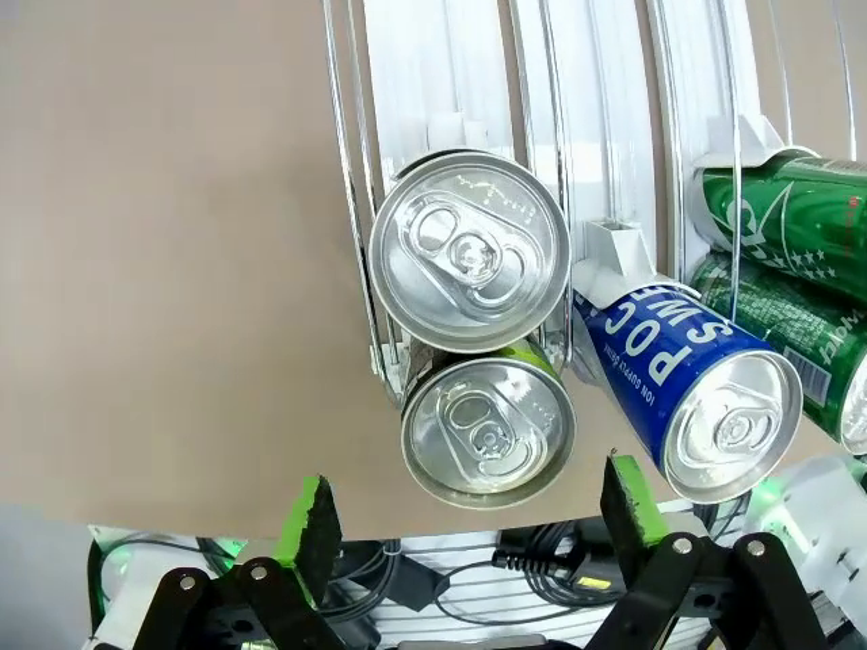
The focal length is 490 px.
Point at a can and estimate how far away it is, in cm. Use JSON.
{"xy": [470, 251], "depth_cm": 12.1}
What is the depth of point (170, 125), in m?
0.221
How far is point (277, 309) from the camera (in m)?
0.256
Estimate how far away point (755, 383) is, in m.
0.118
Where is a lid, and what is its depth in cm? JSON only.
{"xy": [489, 427], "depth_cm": 13.8}
